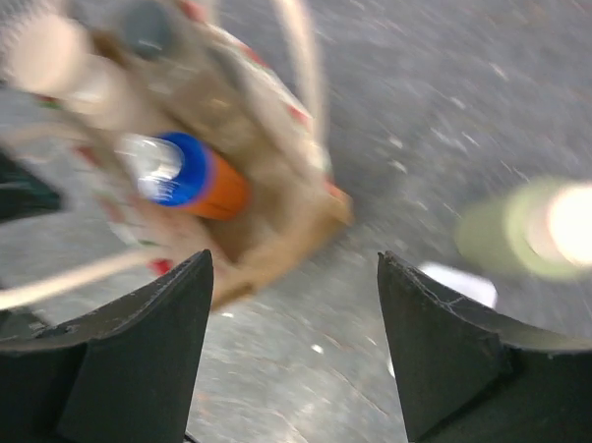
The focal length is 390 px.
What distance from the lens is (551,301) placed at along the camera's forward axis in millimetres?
367

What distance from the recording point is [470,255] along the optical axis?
1.201 ft

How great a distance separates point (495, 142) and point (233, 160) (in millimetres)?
269

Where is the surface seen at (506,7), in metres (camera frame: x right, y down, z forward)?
(0.220, -0.224, 0.394)

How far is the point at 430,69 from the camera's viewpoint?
0.398 meters

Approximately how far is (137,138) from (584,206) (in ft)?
0.895

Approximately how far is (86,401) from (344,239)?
0.343 metres

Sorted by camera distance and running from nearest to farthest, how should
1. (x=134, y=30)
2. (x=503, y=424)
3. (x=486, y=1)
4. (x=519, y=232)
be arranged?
(x=503, y=424), (x=134, y=30), (x=519, y=232), (x=486, y=1)

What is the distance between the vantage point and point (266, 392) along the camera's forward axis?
38.9cm

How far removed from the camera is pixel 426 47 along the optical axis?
1.311 feet

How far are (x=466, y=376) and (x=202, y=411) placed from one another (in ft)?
1.261

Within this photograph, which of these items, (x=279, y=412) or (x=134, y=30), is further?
(x=279, y=412)

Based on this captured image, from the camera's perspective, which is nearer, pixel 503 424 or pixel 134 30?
pixel 503 424

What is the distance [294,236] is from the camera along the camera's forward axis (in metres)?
0.267

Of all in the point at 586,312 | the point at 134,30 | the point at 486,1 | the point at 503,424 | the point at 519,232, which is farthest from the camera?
the point at 486,1

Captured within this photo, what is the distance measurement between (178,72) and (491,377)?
9.98 inches

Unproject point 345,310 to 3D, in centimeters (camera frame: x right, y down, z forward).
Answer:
(5.0, 9.0, 38.7)

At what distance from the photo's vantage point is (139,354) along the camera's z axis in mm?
80

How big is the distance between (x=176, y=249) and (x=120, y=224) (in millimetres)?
48

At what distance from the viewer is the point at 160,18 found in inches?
9.31

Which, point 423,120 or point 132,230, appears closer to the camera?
point 132,230

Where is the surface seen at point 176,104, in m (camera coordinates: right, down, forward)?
(-0.085, -0.083, 0.273)

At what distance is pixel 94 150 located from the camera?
286mm
